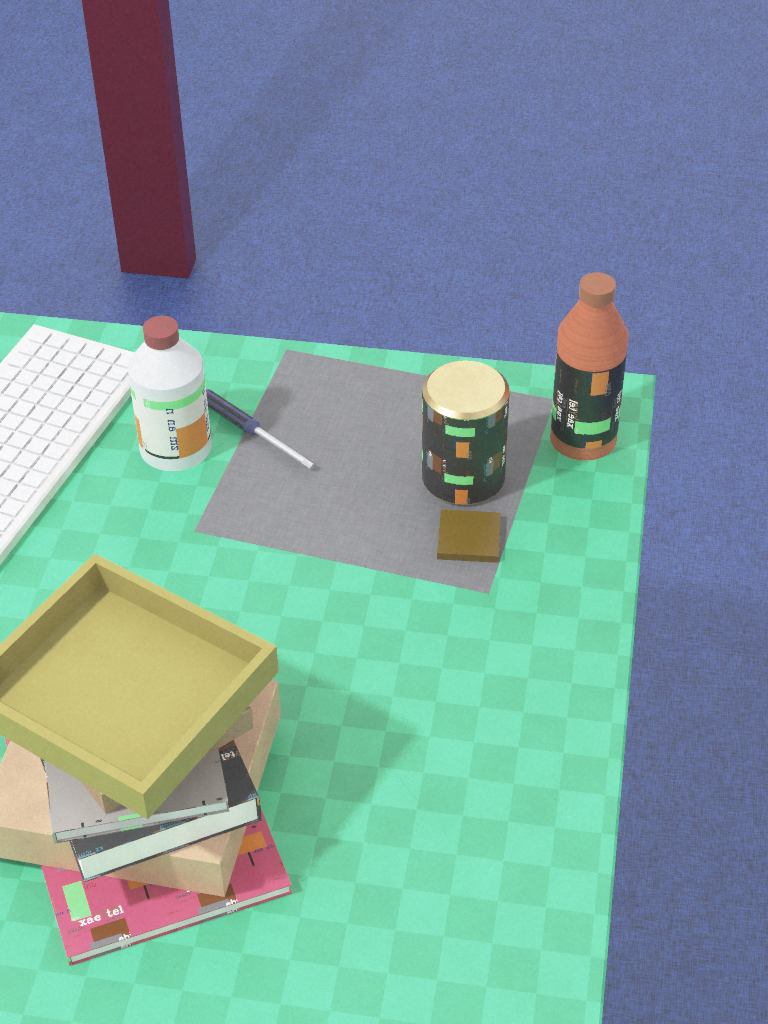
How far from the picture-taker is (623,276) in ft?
10.230

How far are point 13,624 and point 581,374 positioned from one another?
0.524 meters

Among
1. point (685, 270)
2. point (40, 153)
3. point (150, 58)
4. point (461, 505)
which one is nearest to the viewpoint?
point (461, 505)

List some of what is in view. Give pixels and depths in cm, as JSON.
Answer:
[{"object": "bottle", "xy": [589, 373], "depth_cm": 154.7}]

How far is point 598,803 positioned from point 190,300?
6.183 feet

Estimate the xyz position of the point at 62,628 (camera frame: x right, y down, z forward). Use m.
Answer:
(-0.237, 0.086, 1.327)

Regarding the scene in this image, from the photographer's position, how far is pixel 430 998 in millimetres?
1251

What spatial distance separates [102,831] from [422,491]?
18.92 inches

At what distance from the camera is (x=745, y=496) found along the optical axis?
2743mm

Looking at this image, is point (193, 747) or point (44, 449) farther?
point (44, 449)

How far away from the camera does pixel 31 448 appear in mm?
1616

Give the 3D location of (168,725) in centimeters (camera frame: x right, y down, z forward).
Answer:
(-15.1, 15.0, 126.3)

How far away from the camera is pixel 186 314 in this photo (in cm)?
306.0

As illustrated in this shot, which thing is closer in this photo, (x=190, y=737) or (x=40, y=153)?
(x=190, y=737)

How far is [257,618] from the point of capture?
1495 mm

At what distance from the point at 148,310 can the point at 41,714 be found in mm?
1868

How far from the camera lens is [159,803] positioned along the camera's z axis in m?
1.218

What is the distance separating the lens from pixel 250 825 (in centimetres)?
133.8
